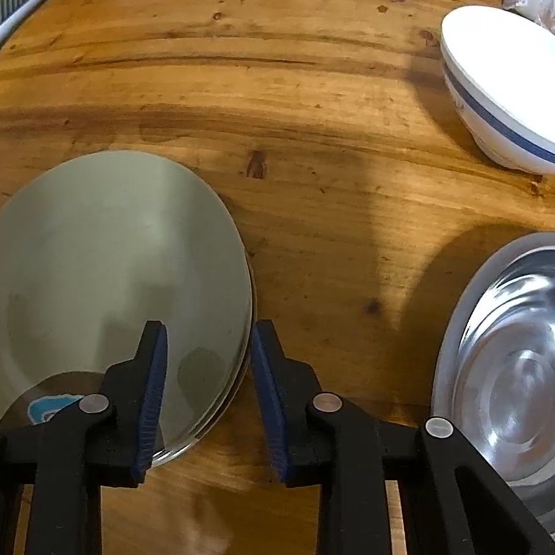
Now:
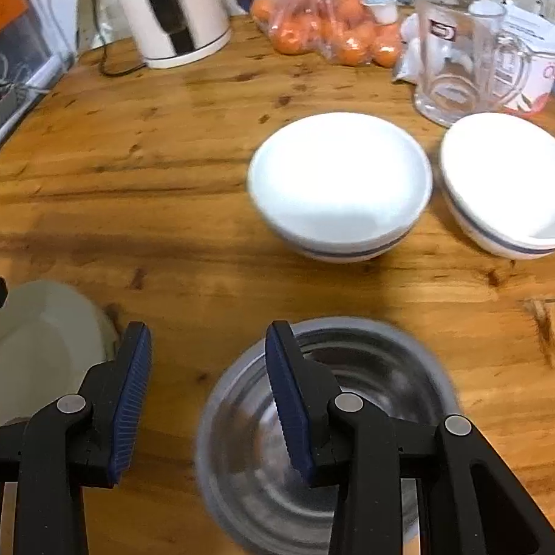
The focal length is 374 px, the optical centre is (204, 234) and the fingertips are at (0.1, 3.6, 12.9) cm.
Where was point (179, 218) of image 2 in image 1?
[300, 95]
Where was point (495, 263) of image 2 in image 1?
out of view
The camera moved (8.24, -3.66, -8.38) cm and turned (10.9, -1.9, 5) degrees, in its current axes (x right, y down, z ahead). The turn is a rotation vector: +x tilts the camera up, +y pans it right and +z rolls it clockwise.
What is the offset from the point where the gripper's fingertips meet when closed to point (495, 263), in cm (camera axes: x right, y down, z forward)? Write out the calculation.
In image 1: out of view, so can't triangulate
Depth ≈ 19.9 cm
Right of the camera ≈ 20.0 cm
Down from the camera ≈ 1.9 cm
Offset = (right, down, depth) − fingertips = (20.0, 1.9, 19.9) − (0.1, 3.6, 12.9) = (19.9, -1.7, 7.0) cm
Between the fingers? no
